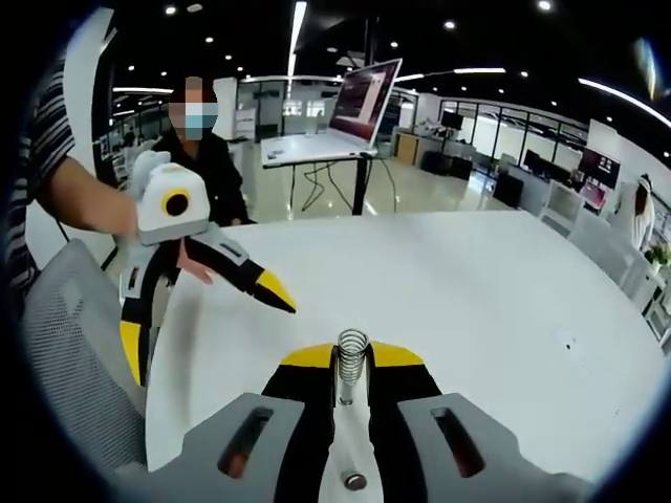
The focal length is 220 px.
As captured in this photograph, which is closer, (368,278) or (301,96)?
(368,278)

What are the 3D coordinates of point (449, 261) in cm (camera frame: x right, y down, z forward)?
(20.2, 2.7, 39.4)

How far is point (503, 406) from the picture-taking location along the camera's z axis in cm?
15.2

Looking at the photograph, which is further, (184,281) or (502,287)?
(502,287)

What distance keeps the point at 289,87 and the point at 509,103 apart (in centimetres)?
510.9

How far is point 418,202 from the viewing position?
9.540 feet

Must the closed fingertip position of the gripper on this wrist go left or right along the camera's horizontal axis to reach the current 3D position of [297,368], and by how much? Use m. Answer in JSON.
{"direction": "left", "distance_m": 0.023}

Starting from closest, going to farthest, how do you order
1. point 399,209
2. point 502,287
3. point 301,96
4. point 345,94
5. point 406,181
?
point 502,287 → point 345,94 → point 399,209 → point 406,181 → point 301,96

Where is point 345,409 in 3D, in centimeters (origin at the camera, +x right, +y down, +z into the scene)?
(0.1, 15.5, 17.1)

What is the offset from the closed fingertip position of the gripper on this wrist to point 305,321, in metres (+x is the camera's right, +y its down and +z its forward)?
(-0.053, 0.030, 0.139)

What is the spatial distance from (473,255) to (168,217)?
50.8 cm

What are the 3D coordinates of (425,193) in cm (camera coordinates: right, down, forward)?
(128.2, -86.4, 329.8)

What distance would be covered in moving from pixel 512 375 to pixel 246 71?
5985 mm

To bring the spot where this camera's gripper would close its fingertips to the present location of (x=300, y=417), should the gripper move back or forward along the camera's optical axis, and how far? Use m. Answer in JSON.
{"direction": "back", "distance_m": 0.076}

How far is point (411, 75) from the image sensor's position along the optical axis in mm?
4145

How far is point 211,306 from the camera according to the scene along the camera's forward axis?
0.26 m

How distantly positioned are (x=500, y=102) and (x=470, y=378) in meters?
5.91

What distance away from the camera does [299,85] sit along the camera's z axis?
403.7cm

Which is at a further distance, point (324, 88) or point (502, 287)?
point (324, 88)

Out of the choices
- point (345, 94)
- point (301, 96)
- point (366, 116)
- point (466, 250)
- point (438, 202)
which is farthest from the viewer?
point (301, 96)

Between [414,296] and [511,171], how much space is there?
4.80 meters

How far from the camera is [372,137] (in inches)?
18.24

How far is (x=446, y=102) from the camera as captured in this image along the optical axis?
4404 millimetres

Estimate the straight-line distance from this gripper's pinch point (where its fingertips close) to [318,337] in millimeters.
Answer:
130

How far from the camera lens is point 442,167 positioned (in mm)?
4372

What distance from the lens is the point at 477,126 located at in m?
4.10

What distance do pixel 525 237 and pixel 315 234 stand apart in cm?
63.6
